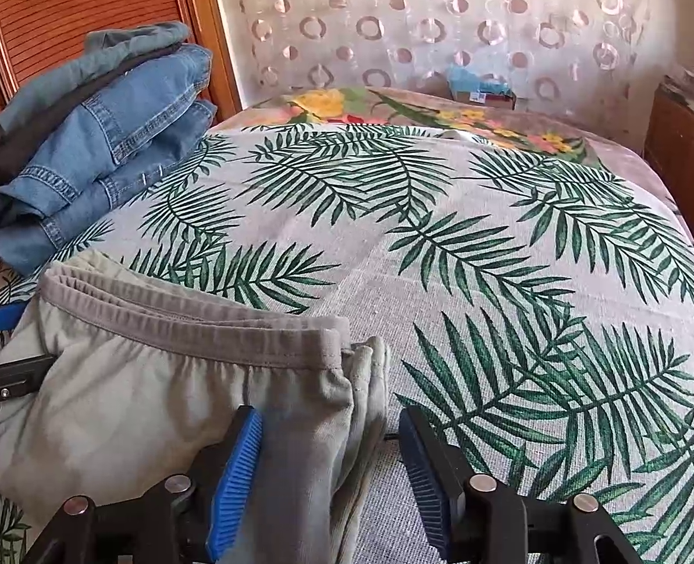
Between the point at (x=458, y=465) and the point at (x=372, y=258), the one more in the foreground is the point at (x=458, y=465).
Between the point at (x=126, y=92) and the point at (x=138, y=561), the one more in the foreground is the point at (x=138, y=561).
Between the point at (x=185, y=62) and the point at (x=497, y=291), the one more in the foreground is the point at (x=497, y=291).
